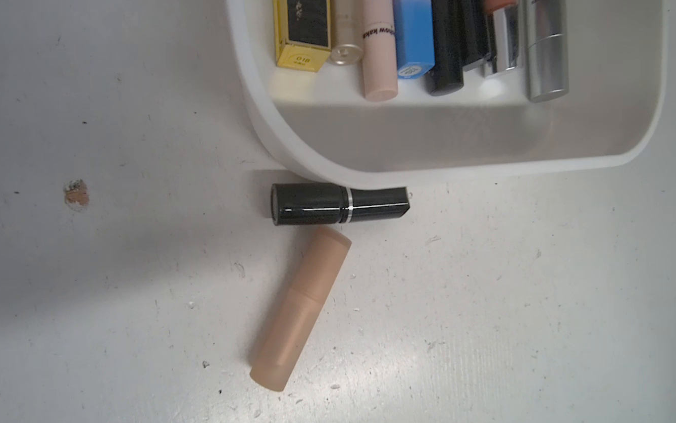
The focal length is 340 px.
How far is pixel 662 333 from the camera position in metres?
0.33

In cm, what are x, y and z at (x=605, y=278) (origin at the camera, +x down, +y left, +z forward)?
(5.6, -23.5, 30.1)

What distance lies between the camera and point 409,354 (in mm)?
222

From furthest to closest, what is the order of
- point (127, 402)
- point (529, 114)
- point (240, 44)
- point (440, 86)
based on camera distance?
point (529, 114), point (440, 86), point (127, 402), point (240, 44)

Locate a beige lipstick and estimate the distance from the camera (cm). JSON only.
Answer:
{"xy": [301, 308], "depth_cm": 18.2}

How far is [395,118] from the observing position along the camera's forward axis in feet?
0.73

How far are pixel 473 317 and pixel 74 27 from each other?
27.9 centimetres

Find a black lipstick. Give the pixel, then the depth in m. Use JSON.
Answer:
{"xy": [340, 202], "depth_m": 0.184}

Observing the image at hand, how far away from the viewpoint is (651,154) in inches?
12.88

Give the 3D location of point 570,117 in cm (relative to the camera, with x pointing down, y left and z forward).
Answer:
(-6.2, -16.7, 25.9)

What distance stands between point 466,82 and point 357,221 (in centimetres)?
12.6

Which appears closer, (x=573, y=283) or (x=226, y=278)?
(x=226, y=278)

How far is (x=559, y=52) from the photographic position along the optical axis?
0.833ft

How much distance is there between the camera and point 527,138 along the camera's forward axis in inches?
10.52

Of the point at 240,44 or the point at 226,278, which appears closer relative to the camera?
the point at 240,44

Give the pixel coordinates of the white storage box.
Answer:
(444, 162)

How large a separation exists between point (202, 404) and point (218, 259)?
74mm

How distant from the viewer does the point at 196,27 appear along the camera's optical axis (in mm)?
183

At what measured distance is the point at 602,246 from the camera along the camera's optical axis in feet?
0.98

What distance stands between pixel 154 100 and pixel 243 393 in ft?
0.50
